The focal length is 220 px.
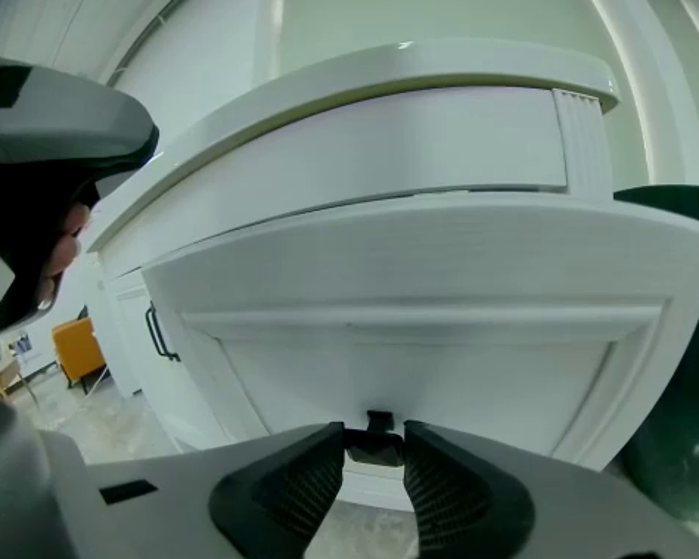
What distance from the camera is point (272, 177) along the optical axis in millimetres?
213

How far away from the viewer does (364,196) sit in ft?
0.608

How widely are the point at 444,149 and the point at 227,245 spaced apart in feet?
0.782

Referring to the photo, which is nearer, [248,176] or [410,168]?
[410,168]

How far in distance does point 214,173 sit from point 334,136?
153mm

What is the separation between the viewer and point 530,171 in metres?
0.133

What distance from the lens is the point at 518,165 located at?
0.446 feet

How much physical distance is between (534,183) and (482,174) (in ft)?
0.138

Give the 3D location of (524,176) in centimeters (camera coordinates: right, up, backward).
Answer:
(13.1, 8.4, -13.6)

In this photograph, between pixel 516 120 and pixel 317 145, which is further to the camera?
pixel 317 145

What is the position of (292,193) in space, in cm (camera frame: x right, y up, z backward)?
(-5.5, 8.2, -20.9)

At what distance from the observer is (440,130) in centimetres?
15.3

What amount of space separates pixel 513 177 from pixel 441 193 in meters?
0.059

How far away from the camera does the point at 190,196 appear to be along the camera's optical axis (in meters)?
0.259

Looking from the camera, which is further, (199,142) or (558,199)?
(199,142)

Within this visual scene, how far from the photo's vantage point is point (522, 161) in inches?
5.27

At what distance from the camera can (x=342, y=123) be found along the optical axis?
178mm

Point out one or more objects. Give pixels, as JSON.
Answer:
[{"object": "small dark handle", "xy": [378, 428]}]
